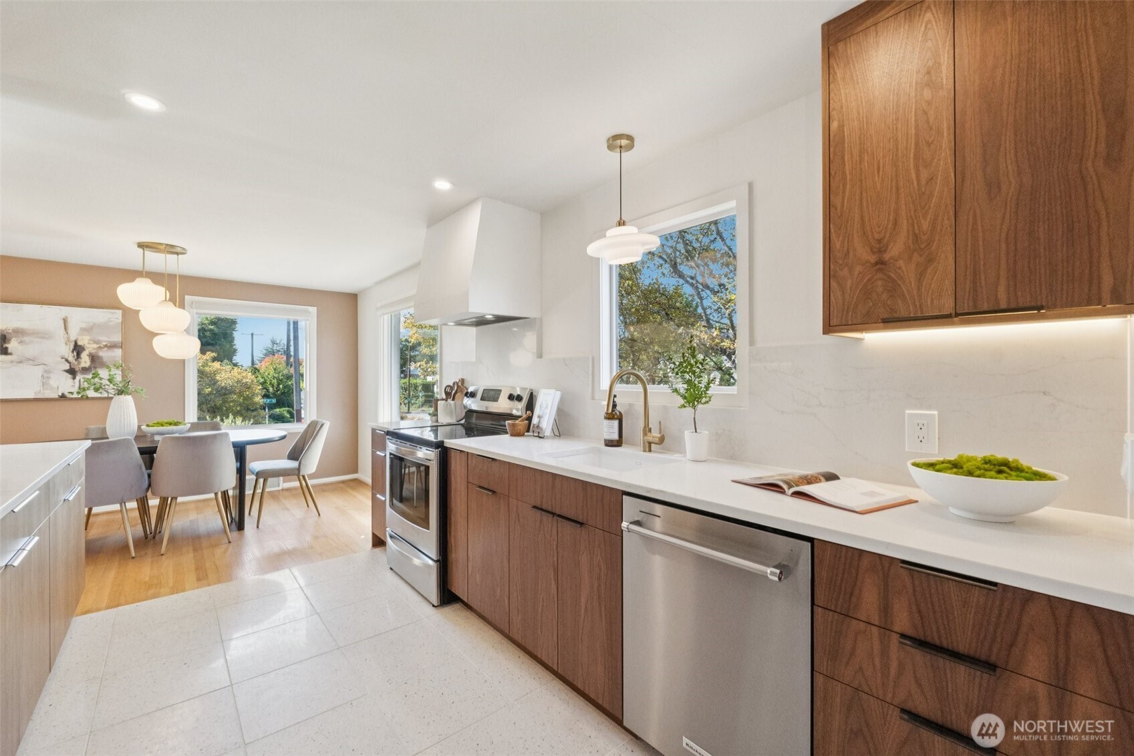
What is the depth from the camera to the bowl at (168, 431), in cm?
378.8
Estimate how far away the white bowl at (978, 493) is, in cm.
115.2
